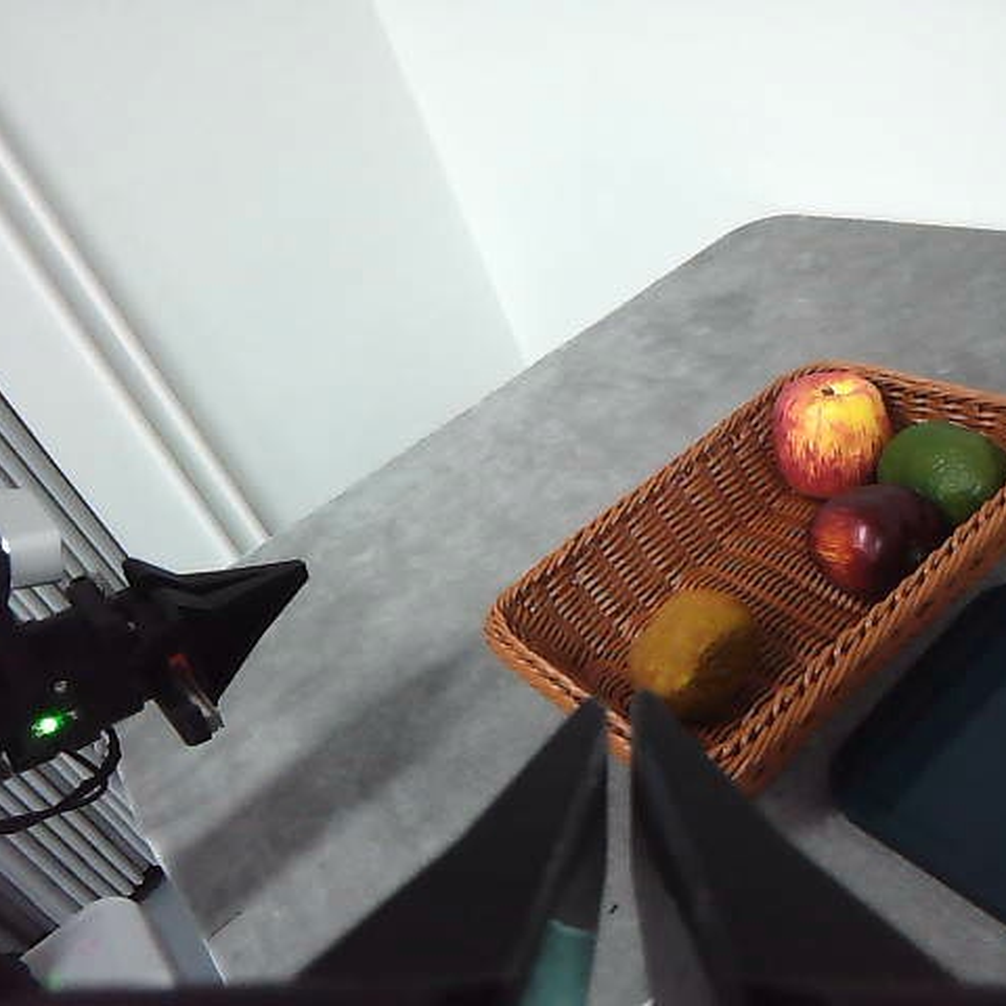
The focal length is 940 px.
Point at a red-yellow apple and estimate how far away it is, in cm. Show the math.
Location: (828, 430)
Edges: (775, 446), (889, 418)
Size in pixels = sqrt((889 - 775)^2 + (446 - 418)^2) = 117 px
Real size: about 6.7 cm
Depth = focal length * real size / size in pixels = 940 * 6.7 / 117 = 53.8 cm
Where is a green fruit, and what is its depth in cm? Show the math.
Location: (946, 466)
Edges: (896, 436), (992, 495)
Size in pixels = sqrt((992 - 896)^2 + (495 - 436)^2) = 113 px
Real size: about 6.3 cm
Depth = focal length * real size / size in pixels = 940 * 6.3 / 113 = 52.4 cm
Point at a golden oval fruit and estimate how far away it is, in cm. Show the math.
Location: (692, 652)
Edges: (650, 620), (750, 686)
Size in pixels = sqrt((750 - 650)^2 + (686 - 620)^2) = 120 px
Real size: about 6.0 cm
Depth = focal length * real size / size in pixels = 940 * 6.0 / 120 = 47.0 cm
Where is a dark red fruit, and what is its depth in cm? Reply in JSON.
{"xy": [868, 535], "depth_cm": 47.2}
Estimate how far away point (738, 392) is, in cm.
73.8
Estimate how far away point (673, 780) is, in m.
0.096
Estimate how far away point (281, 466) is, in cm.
146.8
